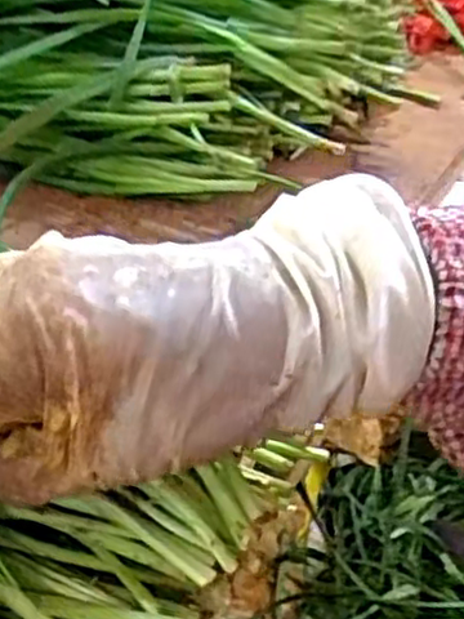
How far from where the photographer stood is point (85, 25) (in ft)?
1.717

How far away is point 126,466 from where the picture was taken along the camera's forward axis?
20.4 cm

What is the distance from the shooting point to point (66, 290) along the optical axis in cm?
19.8

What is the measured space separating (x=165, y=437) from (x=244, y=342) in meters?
0.029

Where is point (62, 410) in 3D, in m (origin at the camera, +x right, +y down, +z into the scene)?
(-0.039, 0.023, 0.192)

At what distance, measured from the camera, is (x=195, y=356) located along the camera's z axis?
7.88 inches

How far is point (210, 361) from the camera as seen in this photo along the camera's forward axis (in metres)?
0.203

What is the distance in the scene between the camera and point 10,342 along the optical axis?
0.189 m

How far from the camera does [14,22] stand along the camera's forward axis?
0.537 m

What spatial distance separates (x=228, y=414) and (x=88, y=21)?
0.378 metres

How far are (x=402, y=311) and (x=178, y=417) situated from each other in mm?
59

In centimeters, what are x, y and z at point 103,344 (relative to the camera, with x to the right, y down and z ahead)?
(-2.9, 0.8, 19.3)

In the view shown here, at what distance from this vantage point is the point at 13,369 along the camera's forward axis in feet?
0.618

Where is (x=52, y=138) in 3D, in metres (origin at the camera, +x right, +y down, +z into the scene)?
(-0.106, -0.097, 0.511)

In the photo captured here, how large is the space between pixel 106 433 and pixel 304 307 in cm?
5.6

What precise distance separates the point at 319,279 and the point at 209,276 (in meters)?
0.026

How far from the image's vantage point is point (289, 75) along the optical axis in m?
0.517

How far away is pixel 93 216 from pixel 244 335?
316 mm
